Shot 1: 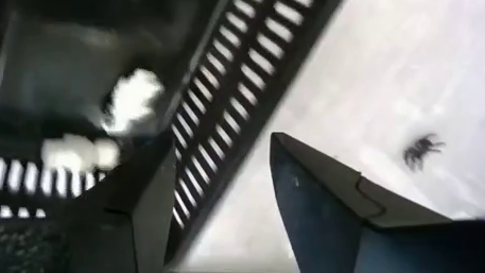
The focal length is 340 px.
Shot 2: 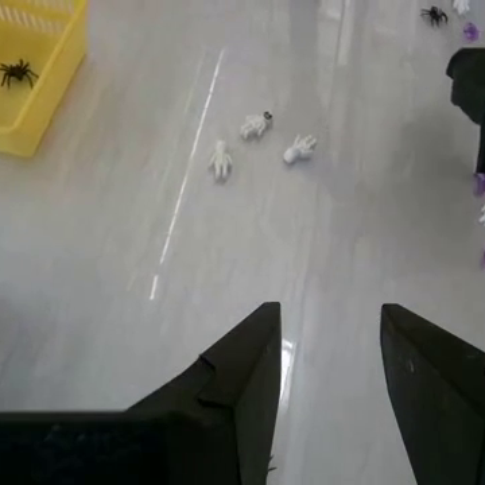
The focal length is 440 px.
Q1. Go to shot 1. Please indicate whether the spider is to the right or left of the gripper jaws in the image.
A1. Right.

